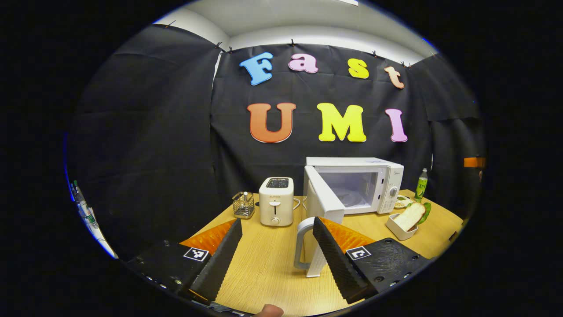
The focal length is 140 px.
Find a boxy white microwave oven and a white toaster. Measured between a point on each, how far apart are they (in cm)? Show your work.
Boxy white microwave oven: at (370, 184), depth ≈ 47.5 cm
White toaster: at (276, 188), depth ≈ 46.6 cm
Offset in the image plane ≈ 37.7 cm
Depth offset = 47.5 − 46.6 = 0.9 cm
Distance = √(offset in the image plane² + depth offset²) = √(37.7² + 0.9²) = 37.7 cm
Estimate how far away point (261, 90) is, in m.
0.826
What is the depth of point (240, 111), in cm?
82.8
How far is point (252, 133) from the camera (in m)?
0.839
